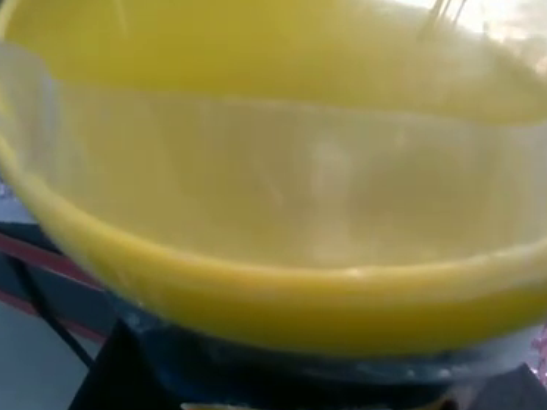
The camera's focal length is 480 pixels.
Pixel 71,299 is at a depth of 114.1 cm.
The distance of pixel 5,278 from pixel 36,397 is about 30.4 cm.
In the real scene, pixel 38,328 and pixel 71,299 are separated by 15.9 cm, point to point.
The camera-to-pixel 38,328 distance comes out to 120.6 cm.
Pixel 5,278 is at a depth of 118.7 cm.
